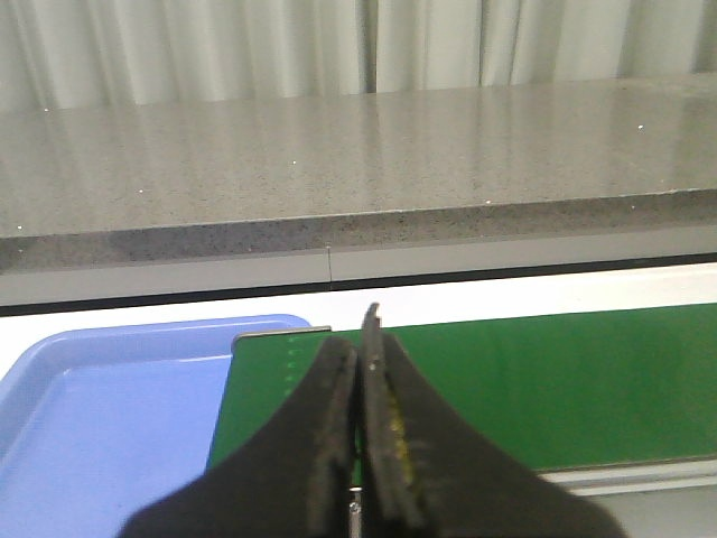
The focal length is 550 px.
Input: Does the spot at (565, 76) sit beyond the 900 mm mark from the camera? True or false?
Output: true
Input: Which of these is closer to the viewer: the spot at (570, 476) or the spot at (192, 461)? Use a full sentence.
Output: Checking the spot at (570, 476) against the spot at (192, 461), the one with less depth is the spot at (570, 476).
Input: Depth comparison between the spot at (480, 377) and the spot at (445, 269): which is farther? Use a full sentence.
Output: Given the spot at (480, 377) and the spot at (445, 269), the farther one from the lens is the spot at (445, 269).
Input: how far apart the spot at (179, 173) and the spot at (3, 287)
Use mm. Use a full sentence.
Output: The spot at (3, 287) lies at a distance from the spot at (179, 173) of about 235 mm.
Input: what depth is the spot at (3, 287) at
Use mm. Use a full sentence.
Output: Along the camera's viewing axis, the spot at (3, 287) is 578 mm out.
